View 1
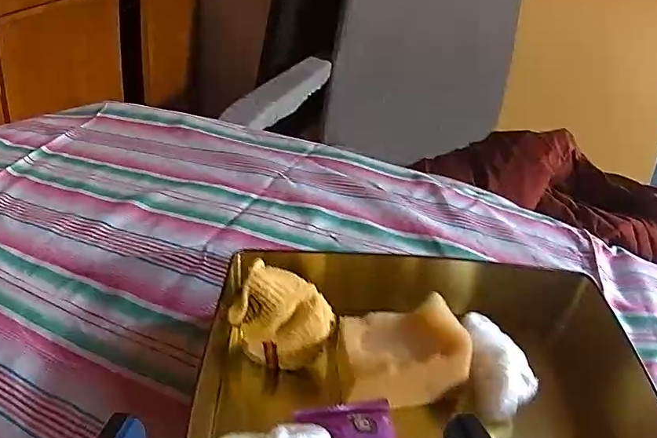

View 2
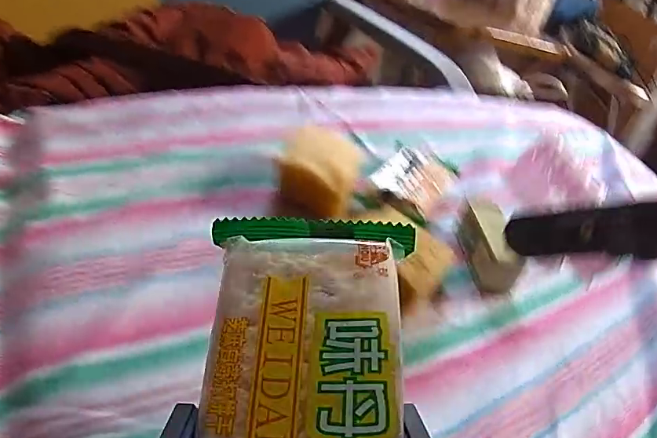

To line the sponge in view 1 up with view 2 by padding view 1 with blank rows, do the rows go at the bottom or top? Bottom.
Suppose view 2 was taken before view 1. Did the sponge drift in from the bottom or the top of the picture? The top.
